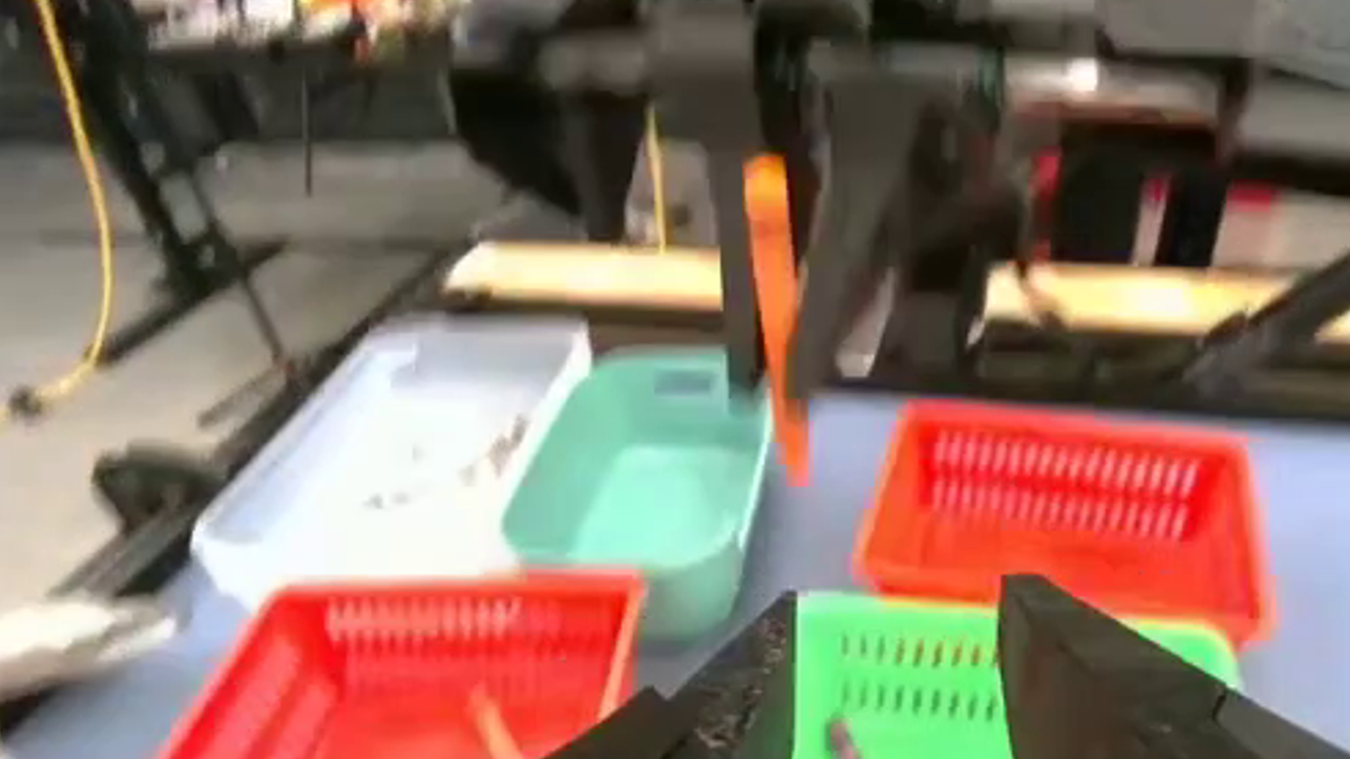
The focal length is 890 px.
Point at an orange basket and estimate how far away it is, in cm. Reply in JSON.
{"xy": [1106, 507], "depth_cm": 41.6}
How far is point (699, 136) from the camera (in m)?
0.201
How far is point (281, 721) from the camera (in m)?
0.343
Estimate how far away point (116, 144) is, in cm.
214.9
